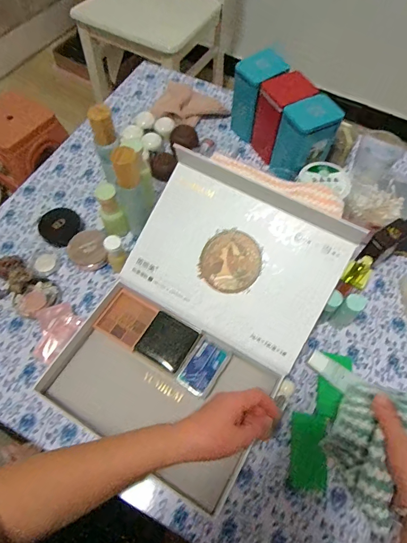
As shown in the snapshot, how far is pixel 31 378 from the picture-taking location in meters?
0.512

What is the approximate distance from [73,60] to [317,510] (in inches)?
79.21

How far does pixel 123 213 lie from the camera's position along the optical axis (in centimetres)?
58.6

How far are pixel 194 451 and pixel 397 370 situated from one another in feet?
1.154

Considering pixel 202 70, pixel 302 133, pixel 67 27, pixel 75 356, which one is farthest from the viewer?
pixel 67 27

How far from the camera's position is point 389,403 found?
36.8 centimetres

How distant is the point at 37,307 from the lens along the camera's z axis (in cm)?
54.2

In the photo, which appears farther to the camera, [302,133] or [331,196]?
[302,133]

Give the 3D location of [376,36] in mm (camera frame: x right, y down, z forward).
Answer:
(843, -1147, 1714)

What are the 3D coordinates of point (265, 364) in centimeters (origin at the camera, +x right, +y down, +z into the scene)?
(8.5, 12.8, 48.3)

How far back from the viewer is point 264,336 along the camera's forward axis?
48.5 centimetres

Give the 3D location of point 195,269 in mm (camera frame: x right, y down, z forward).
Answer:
(-11, -3, 514)

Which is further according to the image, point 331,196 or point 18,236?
point 18,236

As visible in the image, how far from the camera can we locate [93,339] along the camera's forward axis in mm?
524

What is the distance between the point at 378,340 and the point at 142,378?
36.5 centimetres

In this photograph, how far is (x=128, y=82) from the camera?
2.631ft

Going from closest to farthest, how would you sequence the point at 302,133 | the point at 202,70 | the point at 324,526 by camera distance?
the point at 324,526 → the point at 302,133 → the point at 202,70

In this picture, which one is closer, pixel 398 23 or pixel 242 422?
pixel 242 422

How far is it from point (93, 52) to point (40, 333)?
1.183m

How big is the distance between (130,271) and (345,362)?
1.131 feet

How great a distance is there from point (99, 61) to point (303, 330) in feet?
4.381

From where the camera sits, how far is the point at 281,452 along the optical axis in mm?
473

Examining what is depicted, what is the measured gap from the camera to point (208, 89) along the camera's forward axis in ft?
2.659
